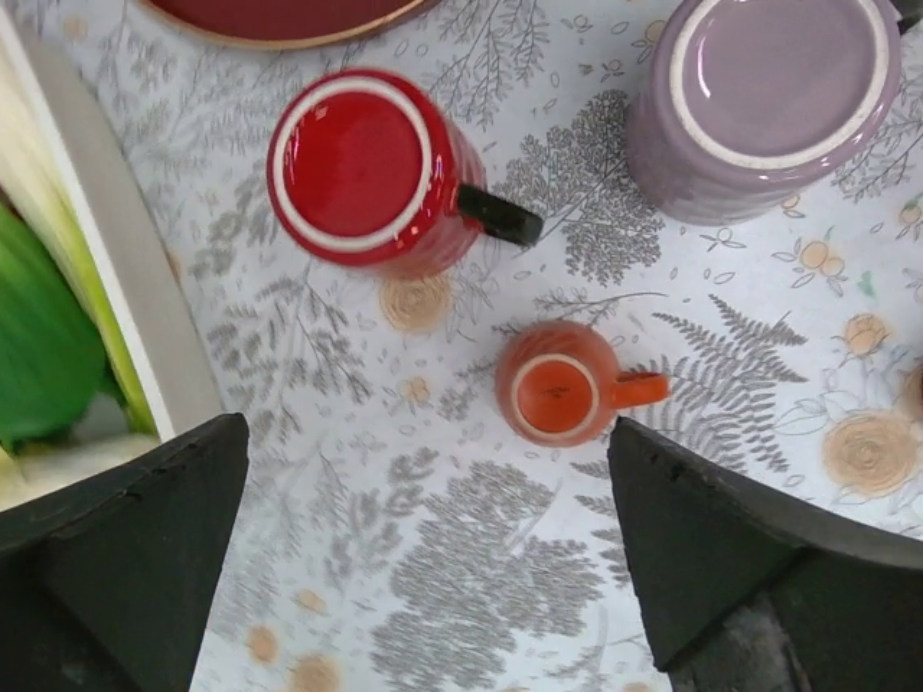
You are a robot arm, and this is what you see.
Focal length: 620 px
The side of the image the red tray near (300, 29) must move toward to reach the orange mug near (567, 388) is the right.
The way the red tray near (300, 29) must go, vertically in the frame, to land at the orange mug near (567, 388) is down.
